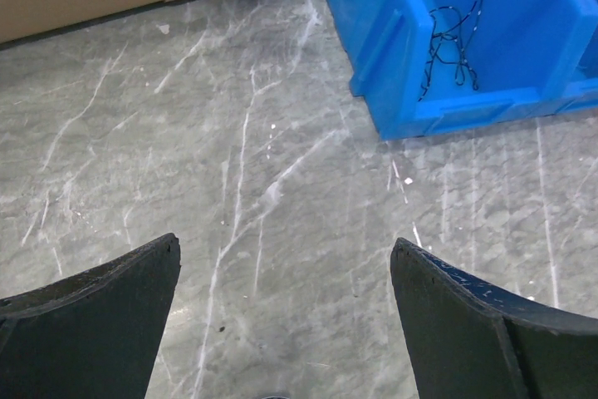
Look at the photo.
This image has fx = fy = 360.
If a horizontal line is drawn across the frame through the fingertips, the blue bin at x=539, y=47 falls above it.
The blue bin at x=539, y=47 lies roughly 11.5 inches from the fingertips.
